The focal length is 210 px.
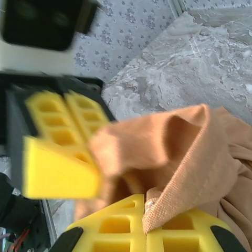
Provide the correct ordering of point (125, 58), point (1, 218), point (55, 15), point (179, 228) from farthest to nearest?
point (125, 58), point (1, 218), point (55, 15), point (179, 228)

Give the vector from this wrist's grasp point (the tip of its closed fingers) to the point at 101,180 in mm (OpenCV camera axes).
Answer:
(-20, -10, 3)

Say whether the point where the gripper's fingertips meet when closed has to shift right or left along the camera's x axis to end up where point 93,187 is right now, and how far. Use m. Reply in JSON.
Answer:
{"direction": "left", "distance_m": 0.024}

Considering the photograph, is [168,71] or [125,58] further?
[125,58]

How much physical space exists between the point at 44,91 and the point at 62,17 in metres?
0.046

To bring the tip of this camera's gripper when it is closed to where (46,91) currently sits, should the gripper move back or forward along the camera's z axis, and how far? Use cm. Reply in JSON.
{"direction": "forward", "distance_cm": 3.1}

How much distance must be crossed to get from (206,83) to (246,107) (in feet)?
0.374

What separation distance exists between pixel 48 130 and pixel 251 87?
37.4cm

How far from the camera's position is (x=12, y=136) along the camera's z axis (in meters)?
0.114

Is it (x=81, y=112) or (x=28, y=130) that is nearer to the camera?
(x=28, y=130)

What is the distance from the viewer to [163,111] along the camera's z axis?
0.449 meters

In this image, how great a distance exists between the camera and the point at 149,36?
0.768 metres

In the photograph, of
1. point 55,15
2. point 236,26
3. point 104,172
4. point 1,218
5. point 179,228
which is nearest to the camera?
point 179,228

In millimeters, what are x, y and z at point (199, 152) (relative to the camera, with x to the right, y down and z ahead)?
(25, 9, 67)

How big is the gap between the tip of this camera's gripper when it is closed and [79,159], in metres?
0.038

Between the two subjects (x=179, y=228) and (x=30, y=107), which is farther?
(x=30, y=107)

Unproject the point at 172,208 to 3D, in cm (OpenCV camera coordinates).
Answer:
(1.4, 2.5, 6.2)

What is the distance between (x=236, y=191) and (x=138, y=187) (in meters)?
0.158

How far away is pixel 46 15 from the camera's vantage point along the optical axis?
0.396 ft

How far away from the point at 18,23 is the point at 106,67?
642 mm

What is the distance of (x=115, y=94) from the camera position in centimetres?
61.4

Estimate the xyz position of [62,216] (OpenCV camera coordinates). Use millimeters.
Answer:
(-127, 182, 424)

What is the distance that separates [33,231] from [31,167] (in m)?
0.415

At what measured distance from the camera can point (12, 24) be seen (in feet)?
0.385

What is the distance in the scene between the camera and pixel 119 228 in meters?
0.073

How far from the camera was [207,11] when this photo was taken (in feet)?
2.050

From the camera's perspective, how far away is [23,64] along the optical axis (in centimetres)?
13.8
